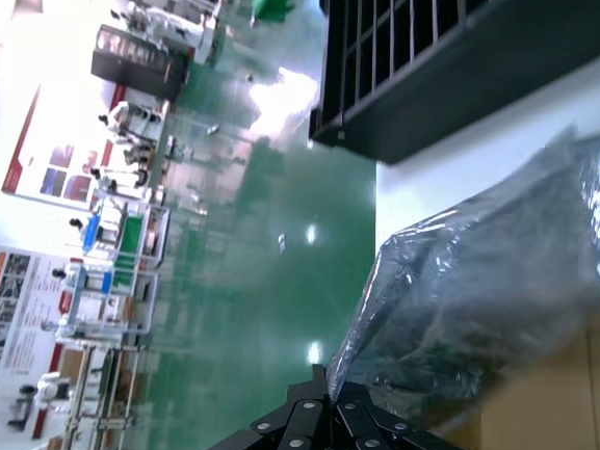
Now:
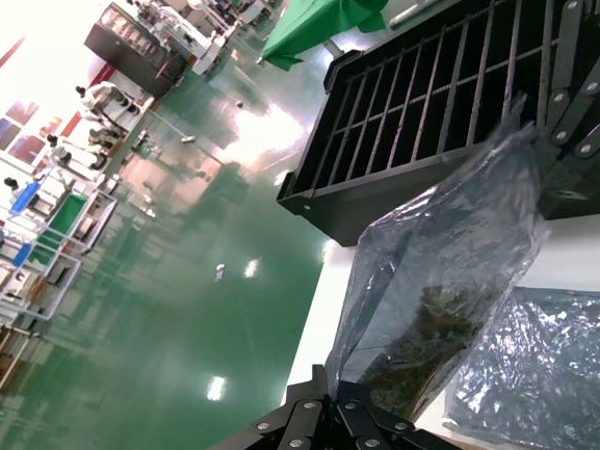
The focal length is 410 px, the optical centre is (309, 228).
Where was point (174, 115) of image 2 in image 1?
[193, 112]
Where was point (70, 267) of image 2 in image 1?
[150, 282]
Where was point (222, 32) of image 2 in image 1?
[210, 14]
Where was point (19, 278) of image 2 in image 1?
[111, 303]
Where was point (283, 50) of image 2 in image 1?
[272, 0]
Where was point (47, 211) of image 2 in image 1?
[113, 238]
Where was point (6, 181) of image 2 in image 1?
[71, 222]
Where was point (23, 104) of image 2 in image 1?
[60, 149]
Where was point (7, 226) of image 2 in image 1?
[86, 261]
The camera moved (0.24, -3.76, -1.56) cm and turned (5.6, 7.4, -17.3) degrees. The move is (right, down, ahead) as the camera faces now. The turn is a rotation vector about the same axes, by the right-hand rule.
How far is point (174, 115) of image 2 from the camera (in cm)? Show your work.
Match in image 1: (193, 112)
Lens distortion: small
With the camera's turn undone = (193, 112) rotated by (-5.6, -7.4, 17.3) degrees = (173, 113)
Disparity in y = 113 − 115 = -2 px, too small to triangulate
Estimated depth ≈ 657.8 cm
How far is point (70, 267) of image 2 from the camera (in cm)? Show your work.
Match in image 1: (150, 282)
Lens distortion: small
With the camera's turn undone = (150, 282) rotated by (-5.6, -7.4, 17.3) degrees = (68, 265)
Disparity in x = 68 − 70 = -2 px, too small to triangulate
Estimated depth ≈ 577.0 cm
